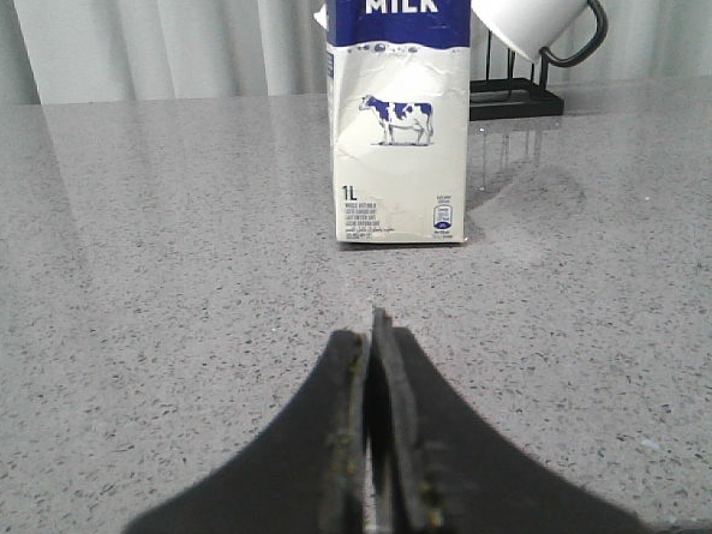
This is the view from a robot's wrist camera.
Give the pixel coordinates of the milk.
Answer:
(399, 109)
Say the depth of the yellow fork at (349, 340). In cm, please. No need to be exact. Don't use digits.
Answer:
can't see any yellow fork
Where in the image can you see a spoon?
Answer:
not in this picture
